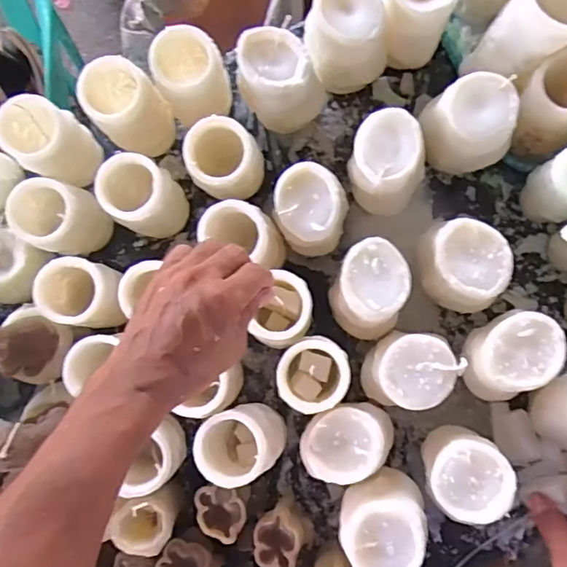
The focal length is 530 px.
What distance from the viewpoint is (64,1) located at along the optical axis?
137.8 cm

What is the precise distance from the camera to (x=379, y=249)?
1.465ft

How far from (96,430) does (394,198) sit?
0.304 m

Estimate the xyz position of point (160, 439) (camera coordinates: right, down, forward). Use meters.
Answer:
(-0.102, 0.129, 0.437)

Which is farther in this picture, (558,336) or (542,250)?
(542,250)

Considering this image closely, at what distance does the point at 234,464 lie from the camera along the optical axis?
482 millimetres

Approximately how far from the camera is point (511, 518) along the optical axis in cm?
50.4

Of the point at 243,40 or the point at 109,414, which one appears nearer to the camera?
the point at 109,414

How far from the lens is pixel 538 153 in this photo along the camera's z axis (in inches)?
20.15

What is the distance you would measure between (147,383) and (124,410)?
0.022 meters

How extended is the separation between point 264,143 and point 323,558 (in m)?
0.416

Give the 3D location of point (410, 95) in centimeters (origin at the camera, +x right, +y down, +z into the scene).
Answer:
(13.4, -19.9, 55.8)

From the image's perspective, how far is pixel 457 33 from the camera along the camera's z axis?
551 millimetres

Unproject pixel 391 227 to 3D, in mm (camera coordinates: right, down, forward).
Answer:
(110, -57, 538)

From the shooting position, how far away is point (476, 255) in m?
0.439

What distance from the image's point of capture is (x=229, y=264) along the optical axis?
1.265 feet

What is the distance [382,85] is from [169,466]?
429 mm

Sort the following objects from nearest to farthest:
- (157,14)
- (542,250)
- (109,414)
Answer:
(109,414) < (542,250) < (157,14)

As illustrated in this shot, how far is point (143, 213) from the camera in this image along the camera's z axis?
1.520 ft

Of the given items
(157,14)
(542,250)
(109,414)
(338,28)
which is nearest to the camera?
(109,414)

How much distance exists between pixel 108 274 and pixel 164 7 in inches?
21.24

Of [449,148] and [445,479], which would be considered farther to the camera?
[449,148]

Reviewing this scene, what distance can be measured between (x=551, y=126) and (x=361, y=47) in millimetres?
186
